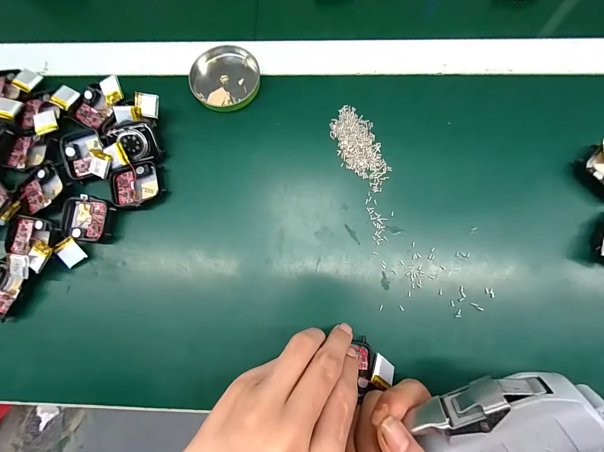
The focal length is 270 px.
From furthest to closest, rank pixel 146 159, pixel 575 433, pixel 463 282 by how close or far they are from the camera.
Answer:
pixel 146 159 → pixel 463 282 → pixel 575 433

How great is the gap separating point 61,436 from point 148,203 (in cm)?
107.6

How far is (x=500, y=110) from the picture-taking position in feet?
0.83

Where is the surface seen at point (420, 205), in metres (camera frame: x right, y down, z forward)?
(0.102, -0.018, 0.232)

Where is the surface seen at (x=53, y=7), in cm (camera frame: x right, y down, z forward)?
(-88.0, -77.5, 95.2)

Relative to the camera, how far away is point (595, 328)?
21.0 cm

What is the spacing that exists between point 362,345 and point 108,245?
0.755ft

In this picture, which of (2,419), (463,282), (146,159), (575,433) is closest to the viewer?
(575,433)

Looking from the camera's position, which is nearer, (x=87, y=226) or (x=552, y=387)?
(x=552, y=387)

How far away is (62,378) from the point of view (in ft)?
0.71

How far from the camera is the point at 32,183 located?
239mm

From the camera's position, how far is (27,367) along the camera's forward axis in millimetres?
222

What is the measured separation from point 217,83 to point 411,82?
187mm

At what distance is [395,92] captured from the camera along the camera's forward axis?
25.8 cm

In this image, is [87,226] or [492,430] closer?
[492,430]

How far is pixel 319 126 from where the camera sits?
25.0 cm

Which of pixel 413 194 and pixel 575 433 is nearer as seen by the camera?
pixel 575 433

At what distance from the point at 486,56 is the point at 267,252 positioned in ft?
0.92

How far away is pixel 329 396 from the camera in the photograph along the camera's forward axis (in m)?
0.15

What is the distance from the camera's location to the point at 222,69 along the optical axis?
26.6 cm

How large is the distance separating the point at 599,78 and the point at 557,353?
0.846 ft

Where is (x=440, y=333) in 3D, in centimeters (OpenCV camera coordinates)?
(10.9, 8.4, 21.1)

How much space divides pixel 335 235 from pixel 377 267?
0.143ft
